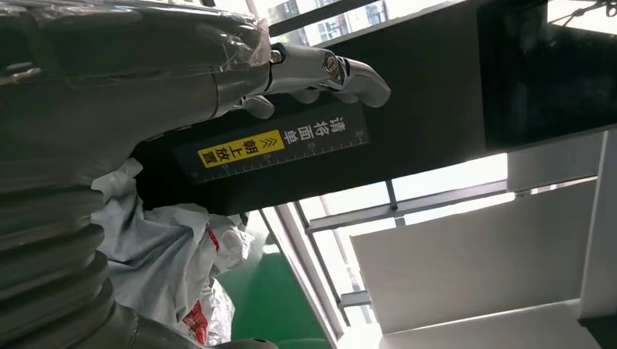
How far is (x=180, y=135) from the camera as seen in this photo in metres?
0.310
